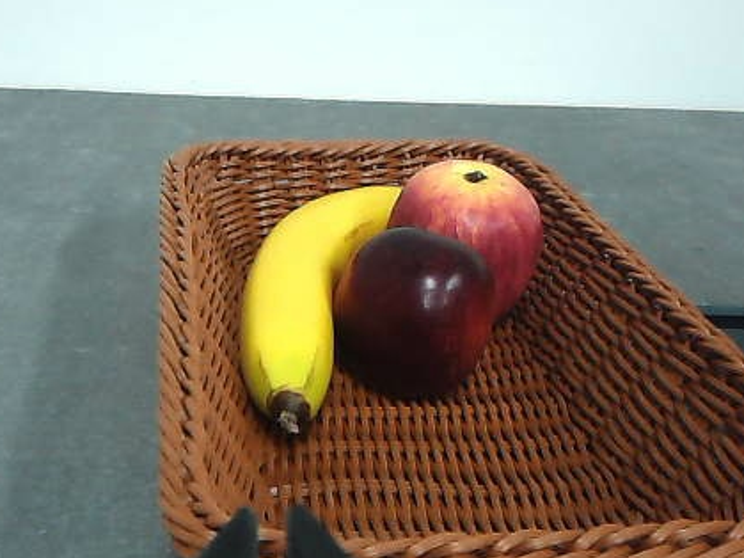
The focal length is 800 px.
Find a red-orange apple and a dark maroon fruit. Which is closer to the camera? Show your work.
Red-orange apple: pixel (473, 221), depth ≈ 34.5 cm
Dark maroon fruit: pixel (411, 310), depth ≈ 30.7 cm
Comparison: 30.7 < 34.5
Closer: dark maroon fruit
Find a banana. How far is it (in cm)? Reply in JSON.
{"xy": [295, 302], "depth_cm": 32.1}
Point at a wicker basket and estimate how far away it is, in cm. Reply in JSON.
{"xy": [473, 551], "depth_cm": 19.9}
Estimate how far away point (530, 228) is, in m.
0.36
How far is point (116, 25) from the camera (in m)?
0.69
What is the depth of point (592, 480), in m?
0.30
